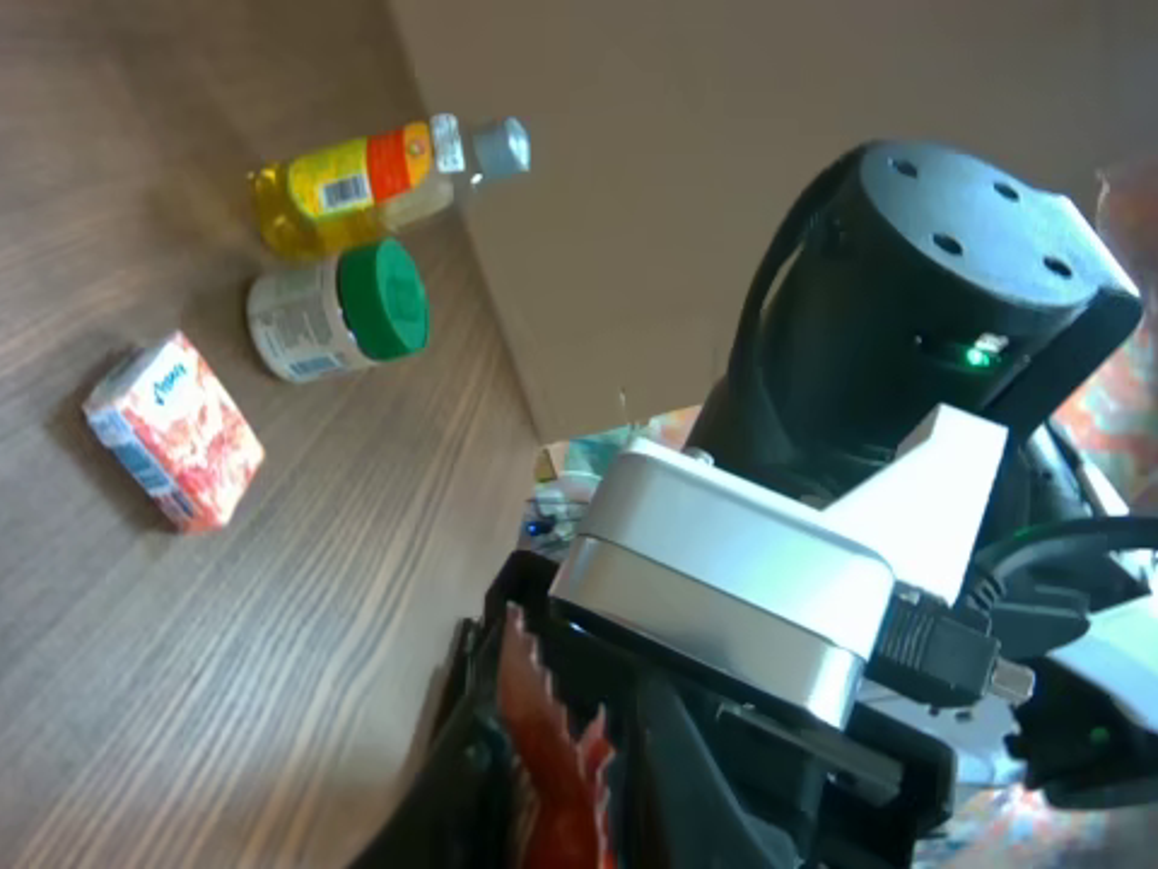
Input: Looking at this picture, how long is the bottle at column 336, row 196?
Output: 6.5 in
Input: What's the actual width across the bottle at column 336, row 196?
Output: 2.0 in
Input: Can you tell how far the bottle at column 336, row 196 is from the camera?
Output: 17.8 in
